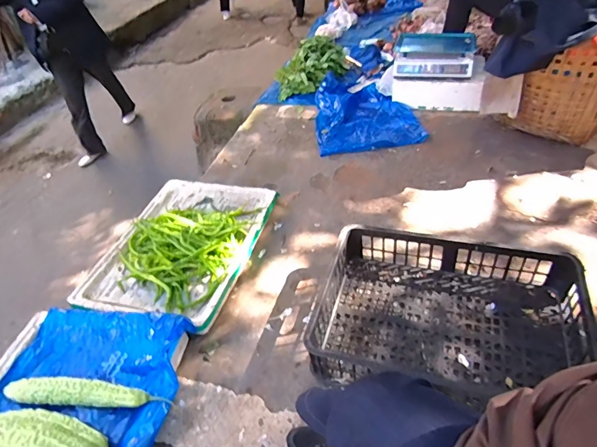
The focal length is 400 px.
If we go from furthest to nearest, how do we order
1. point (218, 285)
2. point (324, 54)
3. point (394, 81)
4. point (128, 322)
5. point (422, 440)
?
point (324, 54), point (394, 81), point (218, 285), point (128, 322), point (422, 440)

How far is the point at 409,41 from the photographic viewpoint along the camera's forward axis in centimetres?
176.8

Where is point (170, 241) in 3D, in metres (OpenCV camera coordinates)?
(-0.385, 0.053, 1.207)

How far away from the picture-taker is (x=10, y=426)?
820 millimetres

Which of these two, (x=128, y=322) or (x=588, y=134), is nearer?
(x=128, y=322)

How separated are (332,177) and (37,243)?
189.0 cm

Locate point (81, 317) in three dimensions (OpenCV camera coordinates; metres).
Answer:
(-0.568, 0.247, 1.058)

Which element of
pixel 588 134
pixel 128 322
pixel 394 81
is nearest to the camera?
pixel 128 322

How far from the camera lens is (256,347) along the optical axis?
3.316 ft

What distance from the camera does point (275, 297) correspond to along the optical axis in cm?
113.0

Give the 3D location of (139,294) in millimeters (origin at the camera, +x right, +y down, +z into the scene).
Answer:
(-452, 204, 1147)

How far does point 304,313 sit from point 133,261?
1.694 feet

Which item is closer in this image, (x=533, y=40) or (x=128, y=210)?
(x=533, y=40)

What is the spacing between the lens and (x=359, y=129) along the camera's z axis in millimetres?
1743

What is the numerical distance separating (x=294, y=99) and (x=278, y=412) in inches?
61.78

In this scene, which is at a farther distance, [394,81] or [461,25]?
[461,25]

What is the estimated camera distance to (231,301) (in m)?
1.135

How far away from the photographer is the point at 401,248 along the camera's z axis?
1151 mm

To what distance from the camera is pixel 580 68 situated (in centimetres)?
127.0

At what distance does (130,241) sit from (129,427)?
56.0 cm

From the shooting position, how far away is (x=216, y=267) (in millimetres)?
1160

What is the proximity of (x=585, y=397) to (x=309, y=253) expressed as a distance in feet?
3.224

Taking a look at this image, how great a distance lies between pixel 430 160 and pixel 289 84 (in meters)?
0.893
